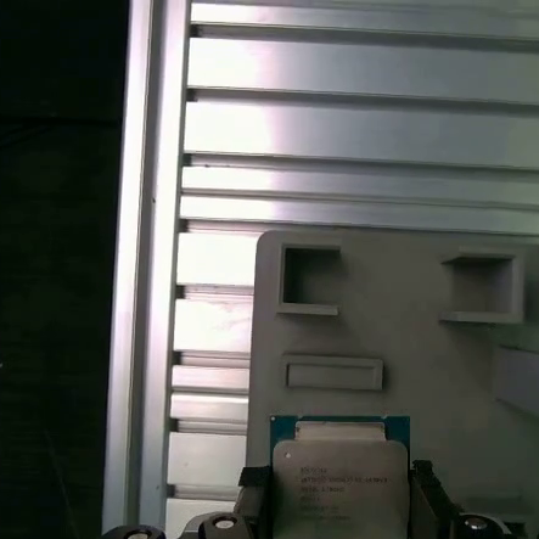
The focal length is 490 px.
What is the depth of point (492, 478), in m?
0.280
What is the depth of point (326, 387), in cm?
27.2
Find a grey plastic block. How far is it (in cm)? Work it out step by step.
Position in the image: (487, 276)
Edge pixels: (481, 321), (483, 248)
Apparent span = sqrt((483 - 481)**2 + (321 - 248)**2) = 73 px
Real span ~ 3.7 cm
Distance = focal length * real span / apparent span = 490 * 3.7 / 73 = 24.8 cm
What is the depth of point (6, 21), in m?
1.128
